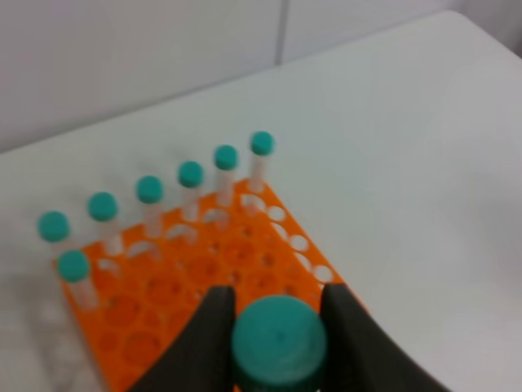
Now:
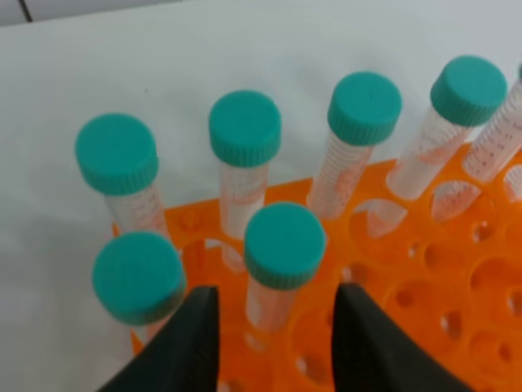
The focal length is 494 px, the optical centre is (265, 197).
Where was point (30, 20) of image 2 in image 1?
out of view
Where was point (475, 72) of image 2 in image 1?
[192, 168]
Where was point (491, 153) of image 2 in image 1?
[226, 193]
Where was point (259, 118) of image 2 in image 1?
[109, 201]
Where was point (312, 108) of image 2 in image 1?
hidden
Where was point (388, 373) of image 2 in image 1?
on the gripper
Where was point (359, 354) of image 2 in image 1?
on the gripper
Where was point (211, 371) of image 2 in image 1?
on the gripper
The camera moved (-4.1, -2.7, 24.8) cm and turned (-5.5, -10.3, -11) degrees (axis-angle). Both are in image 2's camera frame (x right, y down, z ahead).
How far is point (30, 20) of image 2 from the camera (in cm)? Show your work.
Match in image 1: out of view, so can't triangulate
Depth: about 32.0 cm
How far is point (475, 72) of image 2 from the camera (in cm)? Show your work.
Match in image 1: (192, 168)
Lens distortion: small
Corrected for the turn = (192, 168) rotated by (5.5, 10.3, 11) degrees = (292, 116)
Disparity in x = 292 - 475 = -183 px
Pixels from centre = 292 - 265 = 27 px
Depth = (focal length * move right - pixels from centre * move ahead) / disparity = (494 * (-4.1) - 27 * 24.8) / (-183) = (-2025.4 - 669.6) / (-183) = -2695 / (-183) = 14.7 cm
